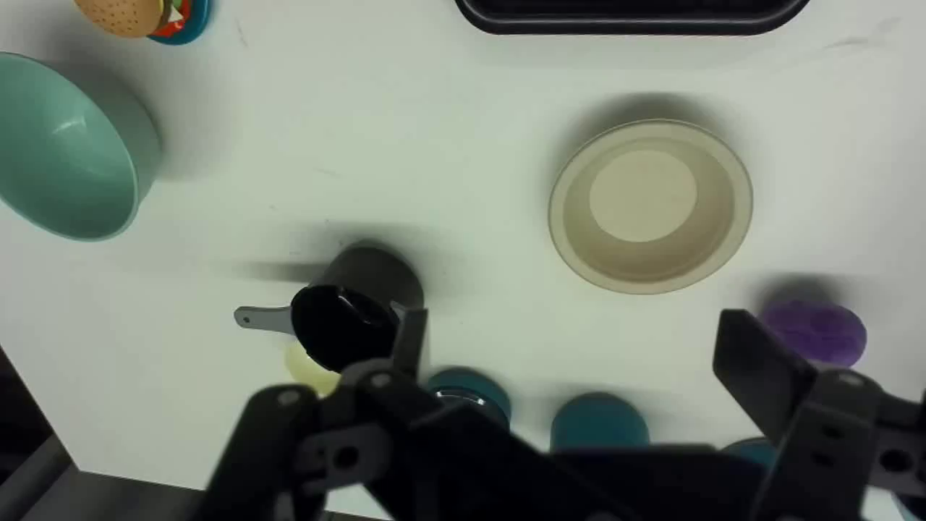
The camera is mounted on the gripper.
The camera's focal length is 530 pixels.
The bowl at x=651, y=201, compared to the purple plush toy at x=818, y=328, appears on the left side in the image.
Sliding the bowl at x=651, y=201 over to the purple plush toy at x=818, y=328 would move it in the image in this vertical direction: down.
